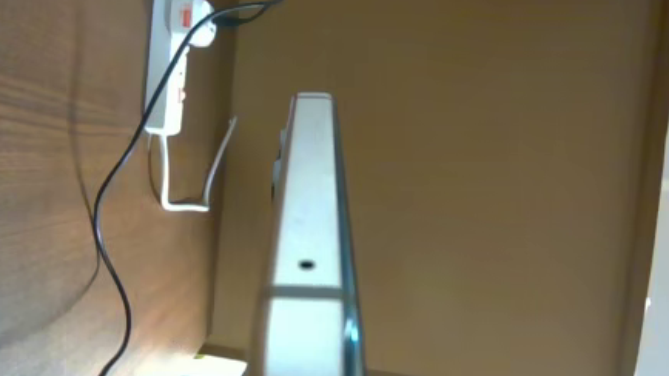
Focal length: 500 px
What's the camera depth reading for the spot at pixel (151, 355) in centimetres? 63.1
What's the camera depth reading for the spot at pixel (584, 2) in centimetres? 92.9
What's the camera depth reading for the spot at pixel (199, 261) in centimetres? 83.7
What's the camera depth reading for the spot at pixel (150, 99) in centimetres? 51.9
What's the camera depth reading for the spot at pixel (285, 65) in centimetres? 94.8
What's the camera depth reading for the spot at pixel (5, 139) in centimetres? 31.4
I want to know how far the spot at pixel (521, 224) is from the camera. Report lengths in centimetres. 93.6
